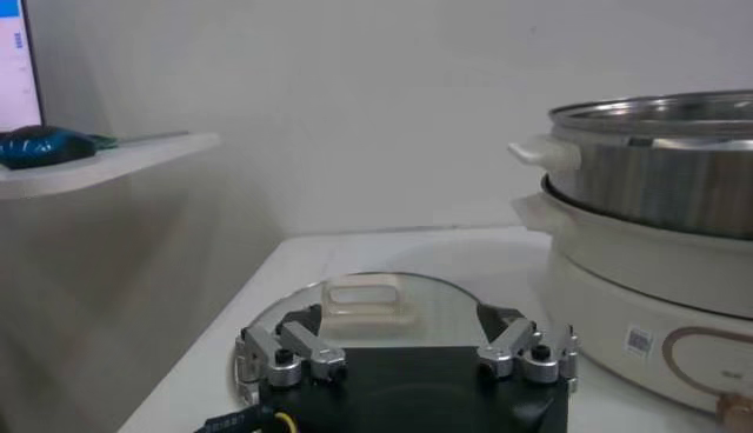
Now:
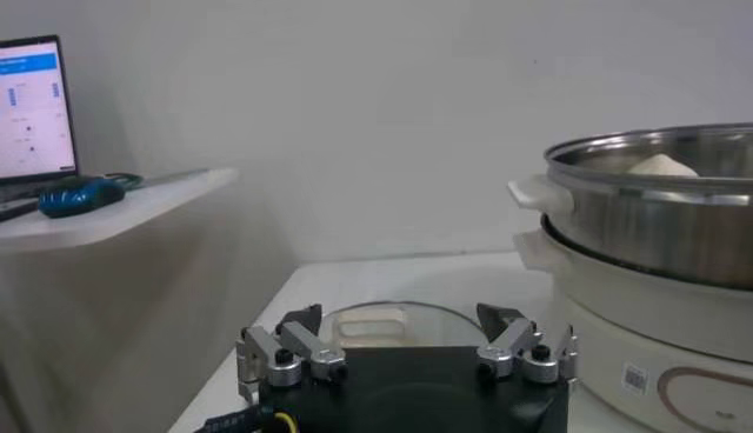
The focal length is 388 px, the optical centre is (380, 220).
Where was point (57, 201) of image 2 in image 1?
[17, 149]
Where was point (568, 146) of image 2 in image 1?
[572, 109]
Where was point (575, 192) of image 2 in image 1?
[582, 145]
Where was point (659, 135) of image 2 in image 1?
[665, 102]
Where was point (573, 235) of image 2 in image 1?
[577, 193]
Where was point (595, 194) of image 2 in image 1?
[603, 147]
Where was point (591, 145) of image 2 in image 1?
[595, 110]
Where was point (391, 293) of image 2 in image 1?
[380, 264]
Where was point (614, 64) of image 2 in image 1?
[614, 31]
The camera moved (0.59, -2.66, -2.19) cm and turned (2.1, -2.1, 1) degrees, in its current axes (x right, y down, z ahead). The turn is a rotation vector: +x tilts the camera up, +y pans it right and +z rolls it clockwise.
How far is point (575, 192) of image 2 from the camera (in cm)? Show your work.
Match in image 1: (582, 145)
Lens distortion: small
Without the rotation = (582, 145) rotated by (-2.1, 2.1, -1) degrees = (598, 155)
Parallax in y = 155 − 192 = -37 px
Pixels from centre = 155 − 220 = -65 px
Depth = (focal length × move down − pixels from centre × move ahead) ÷ parallax = (388 × (-2.66) − (-65) × (-2.19)) ÷ (-37) = (-1032.08 − 142.35) ÷ (-37) = -1174.43 ÷ (-37) = 31.7 cm
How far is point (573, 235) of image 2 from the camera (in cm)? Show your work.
Match in image 1: (577, 193)
Lens distortion: small
Without the rotation = (577, 193) rotated by (-2.1, 2.1, -1) degrees = (594, 203)
Parallax in y = 203 − 235 = -32 px
Pixels from centre = 203 − 220 = -17 px
Depth = (focal length × move down − pixels from centre × move ahead) ÷ parallax = (388 × (-2.66) − (-17) × (-2.19)) ÷ (-32) = (-1032.08 − 37.23) ÷ (-32) = -1069.31 ÷ (-32) = 33.4 cm
